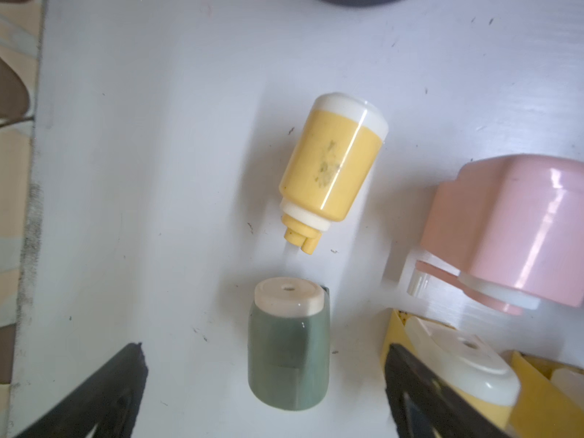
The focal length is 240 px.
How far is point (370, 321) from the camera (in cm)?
21.1
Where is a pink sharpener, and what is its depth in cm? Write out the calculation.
Pixel: (522, 219)
Edges: (501, 310), (538, 155)
Span in the image = √((538 - 501)² + (310 - 155)²) = 159 px
Actual span ≈ 7.6 cm
Distance from the camera = focal length · actual span / span in the image = 240 · 7.6 / 159 = 11.5 cm
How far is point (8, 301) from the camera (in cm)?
33.6
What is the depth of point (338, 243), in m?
0.212
